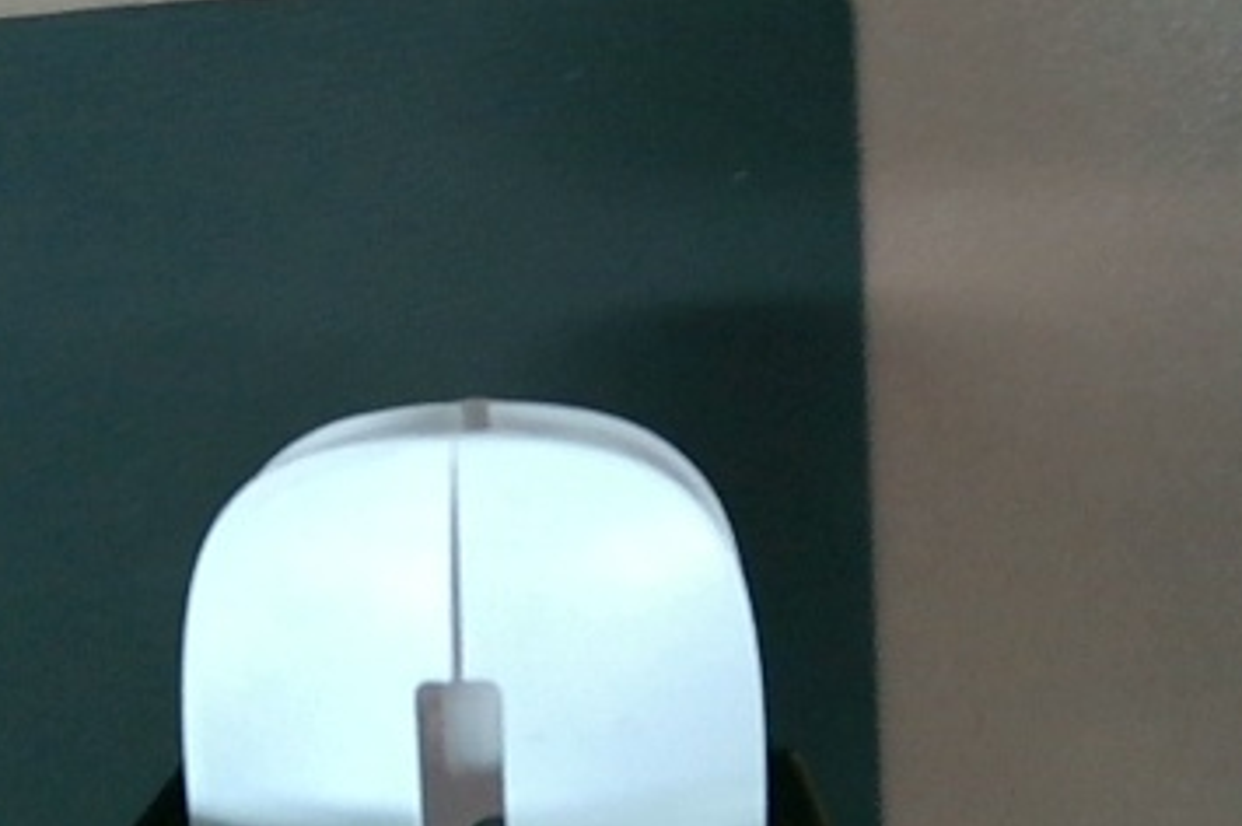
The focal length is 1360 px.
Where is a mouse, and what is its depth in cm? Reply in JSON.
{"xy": [477, 733], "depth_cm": 12.5}
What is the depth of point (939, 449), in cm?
21.1
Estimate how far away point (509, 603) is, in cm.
12.3
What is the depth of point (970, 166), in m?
0.203
